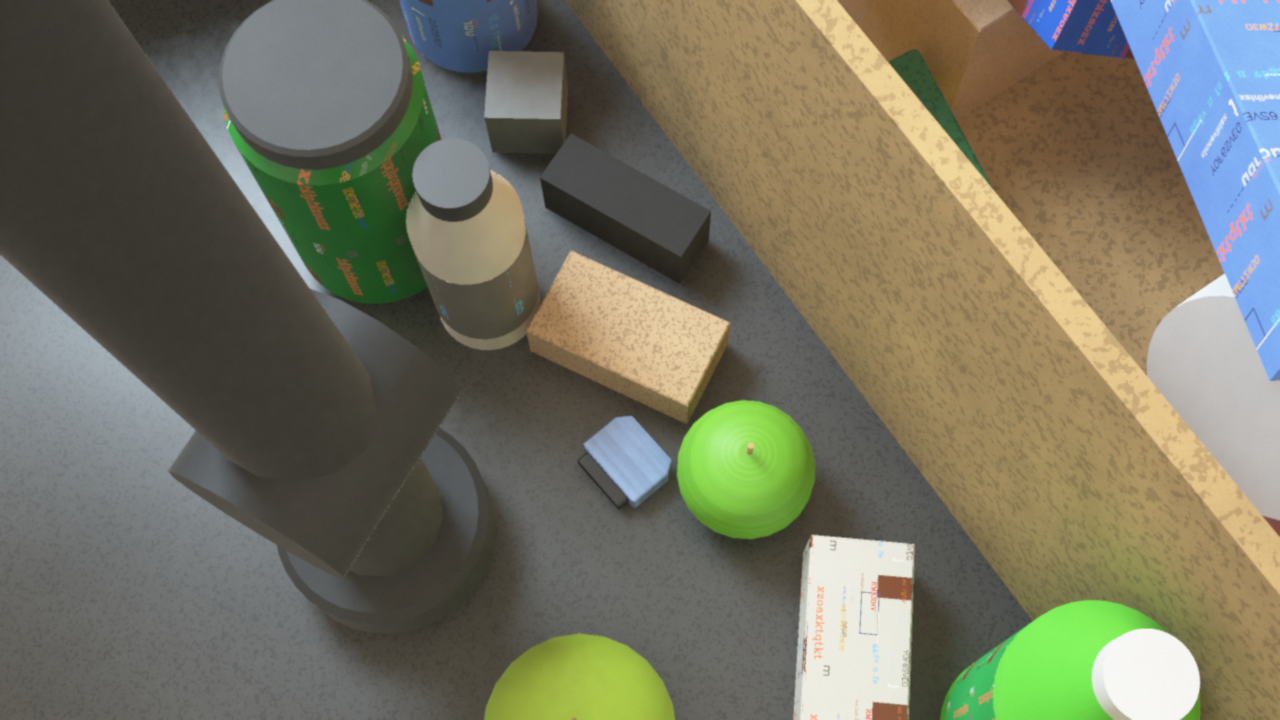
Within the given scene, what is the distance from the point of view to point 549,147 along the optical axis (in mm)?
732

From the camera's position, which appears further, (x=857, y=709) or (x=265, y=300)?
(x=857, y=709)

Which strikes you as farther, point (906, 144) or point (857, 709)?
point (857, 709)

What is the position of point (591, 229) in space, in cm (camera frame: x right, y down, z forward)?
(-2.3, -6.2, 71.9)

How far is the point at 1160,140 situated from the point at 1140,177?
0.023 metres

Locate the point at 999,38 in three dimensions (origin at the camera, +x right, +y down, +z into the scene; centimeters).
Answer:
(16.1, -14.4, 67.4)

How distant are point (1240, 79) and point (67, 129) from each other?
1.190 ft

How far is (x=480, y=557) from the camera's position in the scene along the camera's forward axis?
64.6 cm

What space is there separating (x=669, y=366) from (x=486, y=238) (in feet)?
0.369

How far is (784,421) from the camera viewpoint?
0.643 metres

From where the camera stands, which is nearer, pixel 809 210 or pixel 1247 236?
pixel 1247 236

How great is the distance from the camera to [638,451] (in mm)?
676

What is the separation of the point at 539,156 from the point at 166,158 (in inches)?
16.31

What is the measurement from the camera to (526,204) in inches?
28.73

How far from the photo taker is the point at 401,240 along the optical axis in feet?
2.144

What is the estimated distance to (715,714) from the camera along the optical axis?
0.649m

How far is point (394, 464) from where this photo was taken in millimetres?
512
